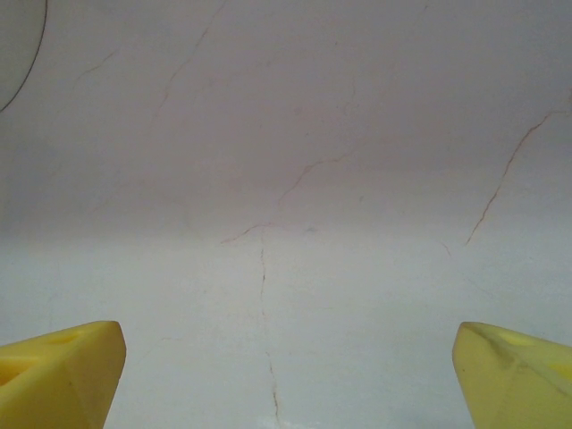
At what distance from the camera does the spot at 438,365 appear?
17.3 centimeters.
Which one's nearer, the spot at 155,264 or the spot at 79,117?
The spot at 155,264.
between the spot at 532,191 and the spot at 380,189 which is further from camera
The spot at 380,189.
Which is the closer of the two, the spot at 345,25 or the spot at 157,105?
The spot at 345,25.
